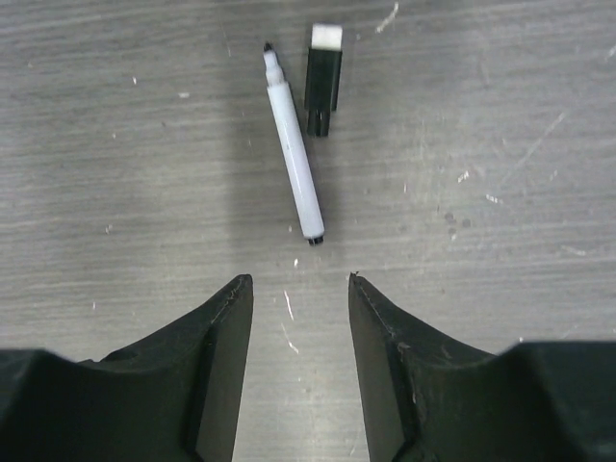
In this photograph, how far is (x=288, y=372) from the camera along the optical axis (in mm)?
212

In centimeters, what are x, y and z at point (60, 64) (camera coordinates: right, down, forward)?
(-10.3, -7.2, 15.8)

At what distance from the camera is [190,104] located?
161 millimetres

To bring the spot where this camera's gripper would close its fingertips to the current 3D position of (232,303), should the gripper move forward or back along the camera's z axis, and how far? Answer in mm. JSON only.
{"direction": "back", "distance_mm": 41}

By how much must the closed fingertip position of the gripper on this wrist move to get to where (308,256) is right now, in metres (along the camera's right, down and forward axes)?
(0.005, -0.008, 0.035)

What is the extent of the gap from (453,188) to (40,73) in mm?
186

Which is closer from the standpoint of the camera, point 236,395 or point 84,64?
point 236,395

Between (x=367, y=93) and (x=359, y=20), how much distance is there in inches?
1.08

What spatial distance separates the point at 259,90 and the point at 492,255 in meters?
0.13

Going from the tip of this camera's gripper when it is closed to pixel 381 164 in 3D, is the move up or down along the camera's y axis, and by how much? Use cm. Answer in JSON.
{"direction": "up", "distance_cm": 4.9}

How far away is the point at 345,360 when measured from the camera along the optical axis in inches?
8.14

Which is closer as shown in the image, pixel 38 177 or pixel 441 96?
pixel 441 96

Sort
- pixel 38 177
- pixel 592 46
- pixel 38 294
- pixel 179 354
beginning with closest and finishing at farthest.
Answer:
pixel 179 354, pixel 592 46, pixel 38 177, pixel 38 294

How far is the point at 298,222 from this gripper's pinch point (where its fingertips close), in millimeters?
38

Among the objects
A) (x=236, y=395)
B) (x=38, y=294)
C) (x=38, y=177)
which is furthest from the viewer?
(x=38, y=294)

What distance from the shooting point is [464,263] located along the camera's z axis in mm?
182

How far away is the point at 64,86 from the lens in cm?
16.1

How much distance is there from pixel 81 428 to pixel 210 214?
14.3 centimetres

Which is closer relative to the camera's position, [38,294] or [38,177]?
[38,177]

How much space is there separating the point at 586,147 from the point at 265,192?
140 millimetres

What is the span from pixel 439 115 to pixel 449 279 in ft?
0.26

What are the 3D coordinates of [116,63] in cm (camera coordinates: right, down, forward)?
(-7.8, -7.2, 15.7)

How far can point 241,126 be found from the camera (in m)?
0.16

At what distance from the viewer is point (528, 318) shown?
0.19m

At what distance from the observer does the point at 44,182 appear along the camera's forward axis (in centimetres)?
17.8

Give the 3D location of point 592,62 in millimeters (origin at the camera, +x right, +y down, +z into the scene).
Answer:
(114, -68, 147)

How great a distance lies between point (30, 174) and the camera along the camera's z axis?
0.580ft
